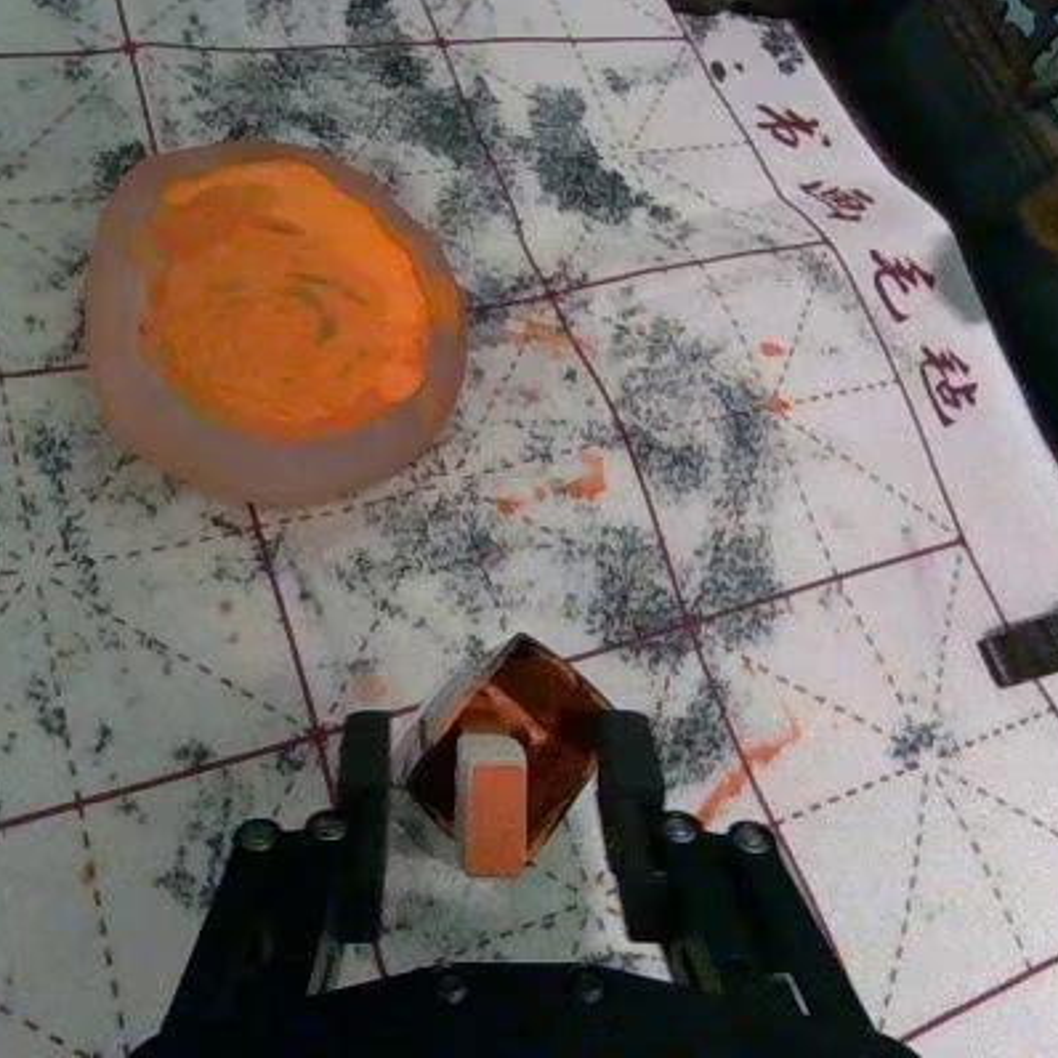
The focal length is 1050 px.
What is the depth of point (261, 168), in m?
0.274
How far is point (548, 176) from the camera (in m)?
0.323
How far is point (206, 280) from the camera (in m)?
0.255
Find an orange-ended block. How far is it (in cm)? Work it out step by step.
Location: (487, 758)
Endpoints: (491, 735), (491, 875)
Apparent size = 875 - 735 = 140 px
Real size ≈ 1.9 cm
Distance = focal length * real size / apparent size = 1050 * 1.9 / 140 = 14.2 cm
